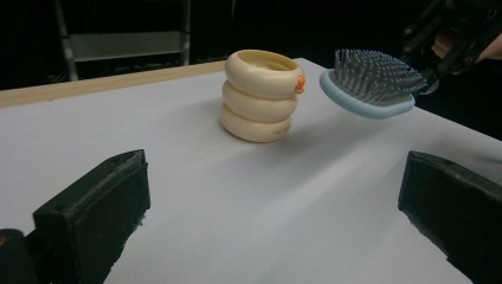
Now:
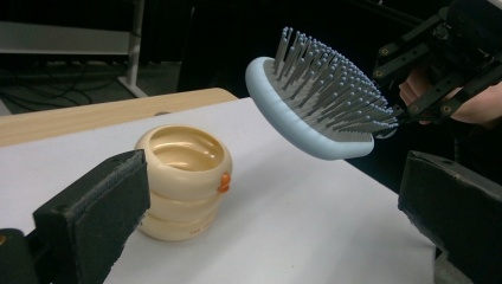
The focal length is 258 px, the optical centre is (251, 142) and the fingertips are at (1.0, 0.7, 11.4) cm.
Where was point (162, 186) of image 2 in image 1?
[249, 84]
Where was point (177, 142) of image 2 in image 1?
[258, 58]
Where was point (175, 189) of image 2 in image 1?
[261, 87]
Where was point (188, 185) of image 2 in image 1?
[271, 83]
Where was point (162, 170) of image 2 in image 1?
[250, 72]
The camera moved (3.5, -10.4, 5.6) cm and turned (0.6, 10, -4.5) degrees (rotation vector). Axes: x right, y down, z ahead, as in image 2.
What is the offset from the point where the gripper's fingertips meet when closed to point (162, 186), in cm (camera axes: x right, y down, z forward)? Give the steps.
Match in image 1: (249, 84)
Lens distortion: small
Without the rotation = (249, 84) rotated by (-0.6, -10, 4.5) degrees = (208, 84)
Disparity in y = 84 - 186 = -102 px
Pixels from centre = 84 - 142 = -58 px
Depth = (focal length * move down - pixels from centre * move ahead) / disparity = (258 * (-10.4) - (-58) * 5.6) / (-102) = (-2683.2 - (-324.8)) / (-102) = -2358.4 / (-102) = 23.1 cm
Right of the camera = (x - centre x) * depth / focal length = (162 - 251) * 23.1 / 258 = -8.0 cm
Down from the camera = (y - centre y) * depth / focal length = (186 - 142) * 23.1 / 258 = 3.9 cm
Offset = (right, down, depth) - fingertips = (-8.0, 3.9, 23.1) - (1.0, 0.7, 11.4) = (-9.0, 3.2, 11.7) cm
If I closed now, would that point be between the fingertips? no
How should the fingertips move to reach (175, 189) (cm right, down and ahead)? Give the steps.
Match in image 1: (261, 87)
Lens distortion: small
Without the rotation = (261, 87) rotated by (-0.6, -10, 4.5) degrees = (220, 89)
Disparity in y = 89 - 189 = -100 px
Pixels from centre = 89 - 142 = -53 px
Depth = (focal length * move down - pixels from centre * move ahead) / disparity = (258 * (-10.4) - (-53) * 5.6) / (-100) = (-2683.2 - (-296.8)) / (-100) = -2386.4 / (-100) = 23.9 cm
Right of the camera = (x - centre x) * depth / focal length = (175 - 251) * 23.9 / 258 = -7.0 cm
Down from the camera = (y - centre y) * depth / focal length = (189 - 142) * 23.9 / 258 = 4.4 cm
Offset = (right, down, depth) - fingertips = (-7.0, 4.4, 23.9) - (1.0, 0.7, 11.4) = (-8.0, 3.7, 12.5) cm
If I closed now, would that point be between the fingertips? no
